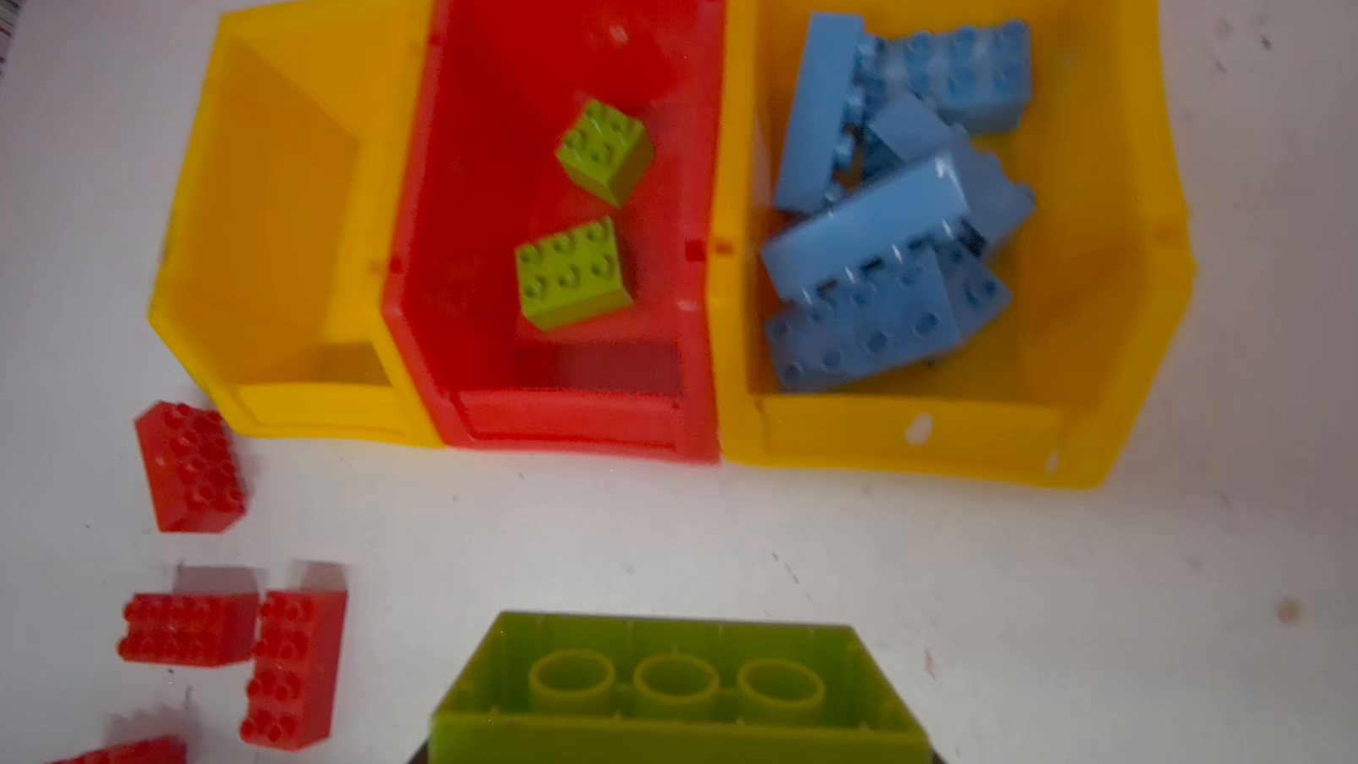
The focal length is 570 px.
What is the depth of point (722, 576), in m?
0.234
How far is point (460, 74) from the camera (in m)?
0.235
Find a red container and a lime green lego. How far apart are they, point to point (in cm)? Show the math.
Red container: pixel (575, 22), depth: about 24.0 cm
Lime green lego: pixel (721, 750), depth: about 7.1 cm
Offset across the image: about 19.8 cm
Depth offset = 24.0 - 7.1 = 16.9 cm
Total distance = sqrt(offset across the image^2 + depth offset^2) = sqrt(19.8^2 + 16.9^2) = 26.0 cm
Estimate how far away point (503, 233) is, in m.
0.264
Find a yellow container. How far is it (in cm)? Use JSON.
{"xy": [1021, 410], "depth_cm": 17.3}
